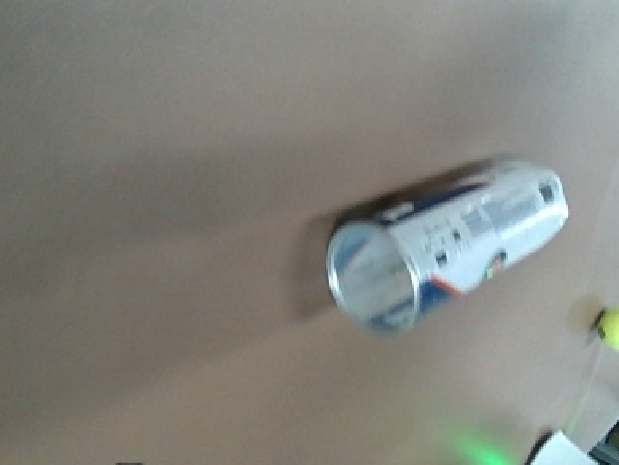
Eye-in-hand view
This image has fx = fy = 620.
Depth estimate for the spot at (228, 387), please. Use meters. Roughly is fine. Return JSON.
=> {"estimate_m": 0.38}
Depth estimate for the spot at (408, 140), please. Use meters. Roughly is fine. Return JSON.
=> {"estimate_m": 0.42}
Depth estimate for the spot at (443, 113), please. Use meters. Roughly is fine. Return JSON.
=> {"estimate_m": 0.44}
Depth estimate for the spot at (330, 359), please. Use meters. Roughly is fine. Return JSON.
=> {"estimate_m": 0.45}
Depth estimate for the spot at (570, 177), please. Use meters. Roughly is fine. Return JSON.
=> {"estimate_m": 0.65}
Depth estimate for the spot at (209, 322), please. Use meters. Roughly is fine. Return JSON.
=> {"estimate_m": 0.35}
